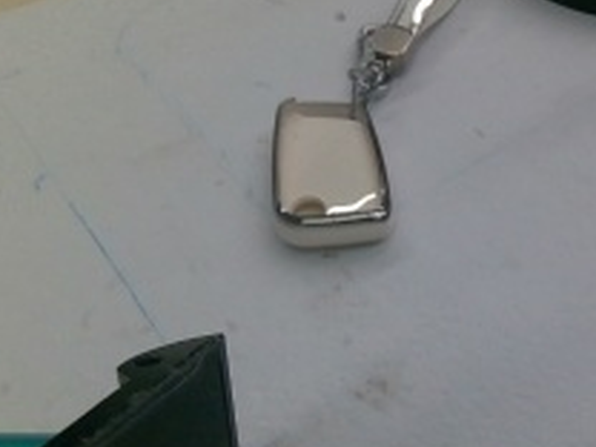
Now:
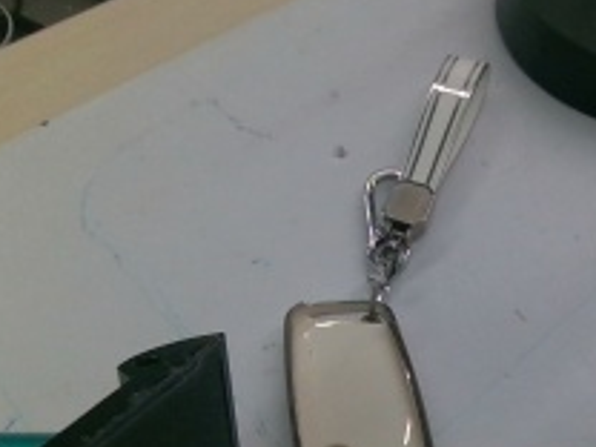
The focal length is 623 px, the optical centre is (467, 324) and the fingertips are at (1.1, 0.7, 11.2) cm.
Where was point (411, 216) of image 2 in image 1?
[391, 48]
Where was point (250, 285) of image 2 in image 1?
[252, 98]
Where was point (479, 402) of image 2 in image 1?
[437, 189]
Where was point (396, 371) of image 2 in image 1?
[368, 157]
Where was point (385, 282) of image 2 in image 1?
[366, 91]
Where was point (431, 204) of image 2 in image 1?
[410, 43]
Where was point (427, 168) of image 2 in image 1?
[410, 18]
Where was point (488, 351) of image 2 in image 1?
[449, 155]
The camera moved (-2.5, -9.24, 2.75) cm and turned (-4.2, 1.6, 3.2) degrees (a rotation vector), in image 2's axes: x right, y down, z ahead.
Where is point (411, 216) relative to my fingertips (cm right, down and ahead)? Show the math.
Match in image 1: (391, 48)
Lens distortion: small
Without the rotation = (391, 48) rotated by (4.2, -1.6, -3.2) degrees = (353, -4)
Disparity in y = -4 − 216 = -220 px
Pixels from centre = -4 − 324 = -328 px
Depth = (focal length × move down − pixels from centre × move ahead) / disparity = (623 × (-9.24) − (-328) × 2.75) / (-220) = (-5756.52 − (-902)) / (-220) = -4854.52 / (-220) = 22.1 cm
Right of the camera = (x − centre x) × depth / focal length = (411 − 467) × 22.1 / 623 = -2.0 cm
Down from the camera = (y − centre y) × depth / focal length = (216 − 324) × 22.1 / 623 = -3.8 cm
Offset = (right, down, depth) − fingertips = (-2.0, -3.8, 22.1) − (1.1, 0.7, 11.2) = (-3.1, -4.5, 10.9) cm
Between the fingers? no
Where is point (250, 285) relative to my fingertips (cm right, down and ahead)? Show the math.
Match in image 1: (252, 98)
Lens distortion: small
Without the rotation = (252, 98) rotated by (4.2, -1.6, -3.2) degrees = (211, 56)
Disparity in y = 56 − 285 = -229 px
Pixels from centre = 56 − 324 = -268 px
Depth = (focal length × move down − pixels from centre × move ahead) / disparity = (623 × (-9.24) − (-268) × 2.75) / (-229) = (-5756.52 − (-737)) / (-229) = -5019.52 / (-229) = 21.9 cm
Right of the camera = (x − centre x) × depth / focal length = (250 − 467) × 21.9 / 623 = -7.6 cm
Down from the camera = (y − centre y) × depth / focal length = (285 − 324) × 21.9 / 623 = -1.4 cm
Offset = (right, down, depth) − fingertips = (-7.6, -1.4, 21.9) − (1.1, 0.7, 11.2) = (-8.7, -2.1, 10.7) cm
Between the fingers? no
